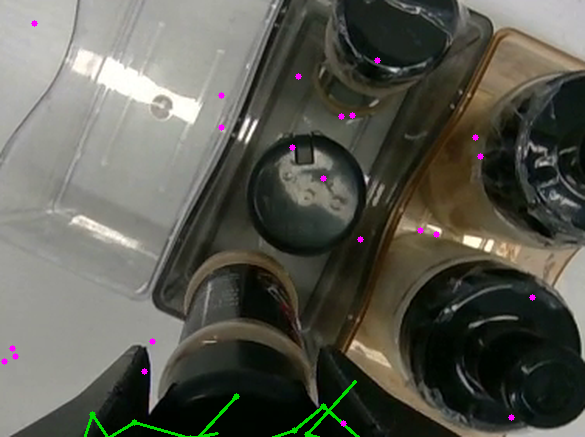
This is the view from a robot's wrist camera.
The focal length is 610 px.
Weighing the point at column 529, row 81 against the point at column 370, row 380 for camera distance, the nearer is the point at column 370, row 380.
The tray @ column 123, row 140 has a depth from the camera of 308 mm.
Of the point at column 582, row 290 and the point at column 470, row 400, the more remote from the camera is the point at column 582, row 290.
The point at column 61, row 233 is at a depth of 309 mm.
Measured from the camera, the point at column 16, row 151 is 305 mm away.
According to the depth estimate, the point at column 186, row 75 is 308 mm from the camera.
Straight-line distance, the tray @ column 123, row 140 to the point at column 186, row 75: 46 mm.
